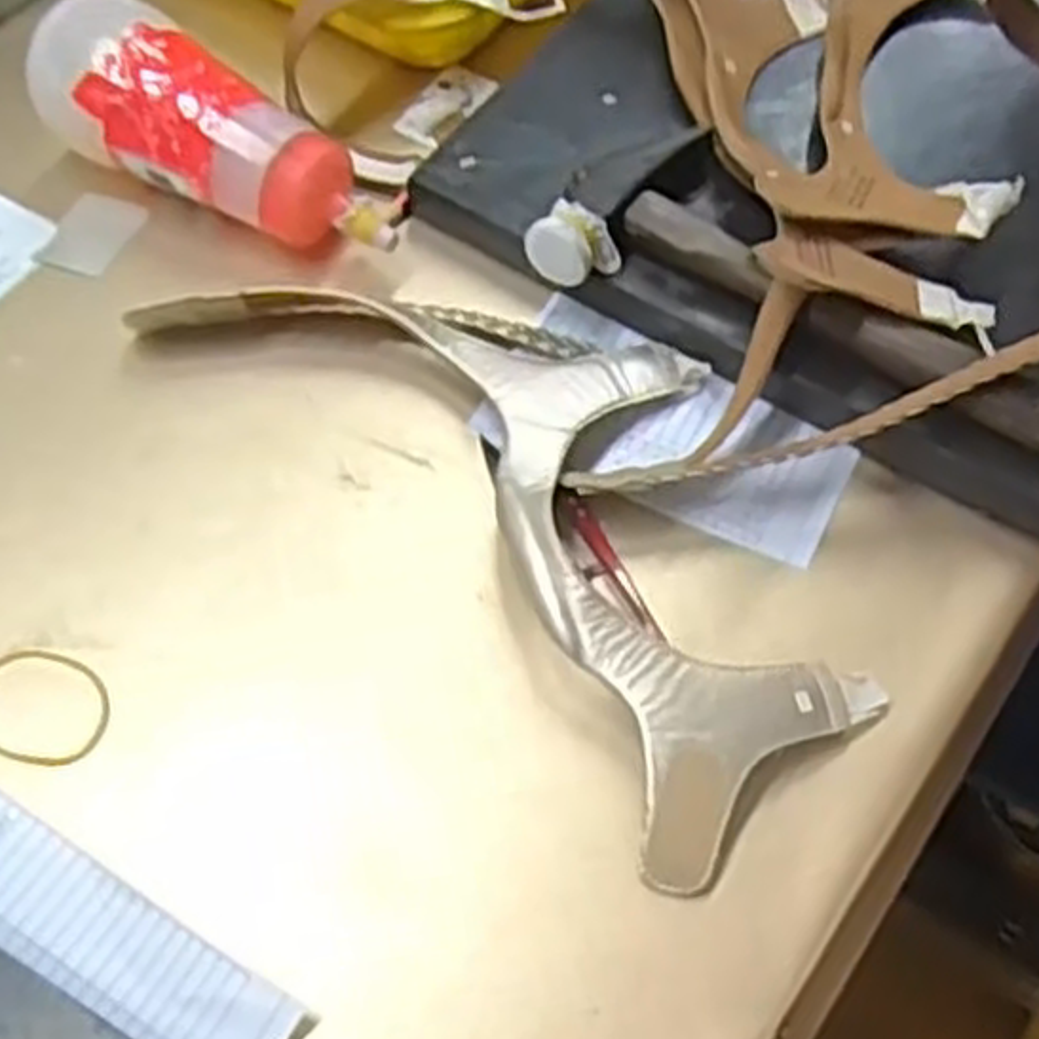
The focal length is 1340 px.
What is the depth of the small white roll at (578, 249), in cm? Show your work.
Edges: (551, 207), (586, 281)
Real size ~ 3.2 cm
Size in the image = sqrt((586 - 551)**2 + (281 - 207)**2) = 82 px
Depth = focal length * real size / size in the image = 1340 * 3.2 / 82 = 52.3 cm
